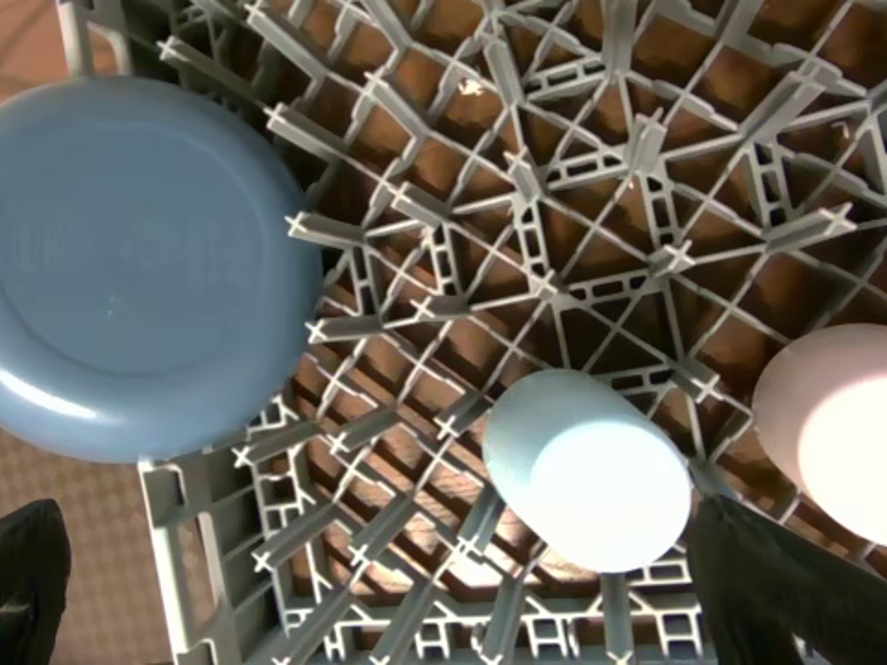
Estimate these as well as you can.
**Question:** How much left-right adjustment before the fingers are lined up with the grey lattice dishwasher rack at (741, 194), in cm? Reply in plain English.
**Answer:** With respect to the gripper tips, the lateral displacement of the grey lattice dishwasher rack at (741, 194) is 18 cm right.

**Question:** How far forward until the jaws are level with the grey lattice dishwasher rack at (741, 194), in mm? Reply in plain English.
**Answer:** In the pointing direction, the distance still to close between the jaws and the grey lattice dishwasher rack at (741, 194) is 227 mm.

